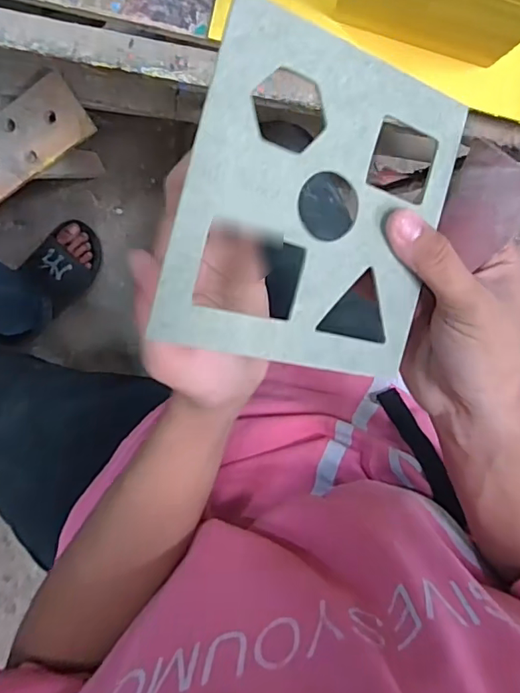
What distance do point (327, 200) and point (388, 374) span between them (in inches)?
3.47

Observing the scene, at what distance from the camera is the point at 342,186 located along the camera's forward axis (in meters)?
0.22

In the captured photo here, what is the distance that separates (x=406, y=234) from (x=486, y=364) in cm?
7.4

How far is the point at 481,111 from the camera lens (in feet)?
1.38

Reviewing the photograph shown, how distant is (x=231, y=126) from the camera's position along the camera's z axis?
0.19m

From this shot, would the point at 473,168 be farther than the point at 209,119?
Yes

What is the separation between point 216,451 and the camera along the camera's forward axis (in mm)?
340

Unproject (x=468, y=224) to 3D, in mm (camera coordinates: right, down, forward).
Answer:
(98, -58, 234)

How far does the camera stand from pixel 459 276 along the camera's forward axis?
0.23 meters

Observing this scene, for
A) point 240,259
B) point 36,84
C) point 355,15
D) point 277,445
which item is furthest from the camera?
point 36,84

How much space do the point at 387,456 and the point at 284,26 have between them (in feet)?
1.13

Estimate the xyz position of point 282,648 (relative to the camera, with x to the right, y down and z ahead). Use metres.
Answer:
(0.012, 0.135, 0.262)

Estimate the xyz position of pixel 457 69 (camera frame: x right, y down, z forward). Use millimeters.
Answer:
(170, -239, 414)

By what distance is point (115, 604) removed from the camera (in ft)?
1.17

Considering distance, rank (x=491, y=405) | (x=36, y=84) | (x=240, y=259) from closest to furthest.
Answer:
(x=491, y=405)
(x=240, y=259)
(x=36, y=84)

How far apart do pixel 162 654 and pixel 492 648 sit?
0.15 m

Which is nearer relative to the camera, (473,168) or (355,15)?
(473,168)

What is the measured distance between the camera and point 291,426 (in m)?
0.47

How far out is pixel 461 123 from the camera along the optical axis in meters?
0.23

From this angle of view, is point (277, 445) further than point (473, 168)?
Yes

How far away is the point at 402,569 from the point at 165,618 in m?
0.13

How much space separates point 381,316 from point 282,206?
7.2cm

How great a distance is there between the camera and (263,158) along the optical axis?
0.20 meters
